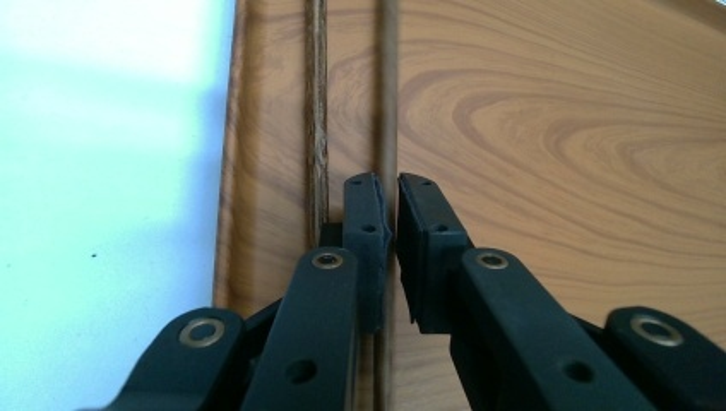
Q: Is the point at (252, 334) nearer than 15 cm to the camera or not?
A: yes
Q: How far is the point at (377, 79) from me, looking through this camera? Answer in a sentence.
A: I'd say 12.9 cm.
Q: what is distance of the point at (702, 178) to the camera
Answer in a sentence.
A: I'd estimate 19.4 cm.
